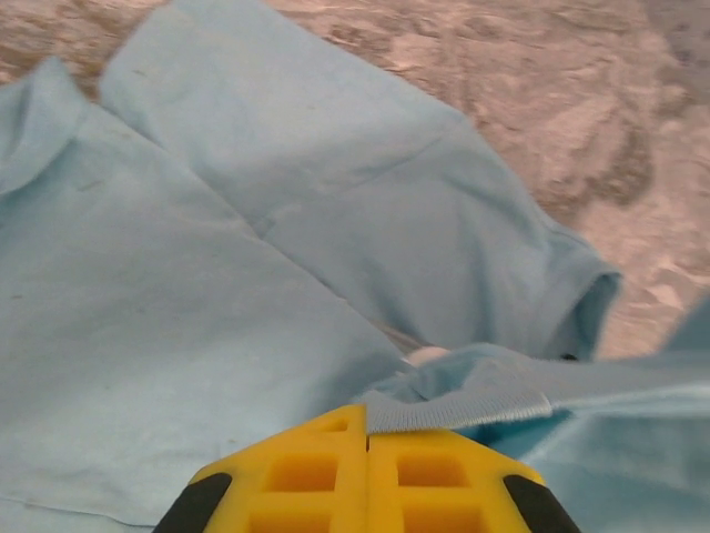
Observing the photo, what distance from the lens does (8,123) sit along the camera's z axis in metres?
0.205

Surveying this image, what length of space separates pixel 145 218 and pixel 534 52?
1.195 feet

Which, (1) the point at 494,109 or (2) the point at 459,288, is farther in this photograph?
(1) the point at 494,109

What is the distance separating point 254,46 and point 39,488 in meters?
0.263

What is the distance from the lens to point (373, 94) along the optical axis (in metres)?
0.301

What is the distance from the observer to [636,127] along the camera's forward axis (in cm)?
41.9

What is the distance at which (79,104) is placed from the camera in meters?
0.214

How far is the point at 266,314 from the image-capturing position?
0.701 feet

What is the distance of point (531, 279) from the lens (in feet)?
1.021

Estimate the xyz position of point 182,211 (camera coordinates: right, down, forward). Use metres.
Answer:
(-0.089, -0.028, 0.217)

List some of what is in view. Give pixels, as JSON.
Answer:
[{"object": "stitched band", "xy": [466, 406]}]

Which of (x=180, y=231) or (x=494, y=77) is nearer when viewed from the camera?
(x=180, y=231)

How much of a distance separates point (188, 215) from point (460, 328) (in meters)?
0.173

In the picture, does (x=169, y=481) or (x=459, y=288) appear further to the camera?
(x=459, y=288)

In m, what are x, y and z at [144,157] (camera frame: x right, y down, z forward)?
(-0.109, -0.055, 0.218)

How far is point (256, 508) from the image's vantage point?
0.189ft

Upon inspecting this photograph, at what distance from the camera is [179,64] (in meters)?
0.245

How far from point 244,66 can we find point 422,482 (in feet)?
0.904
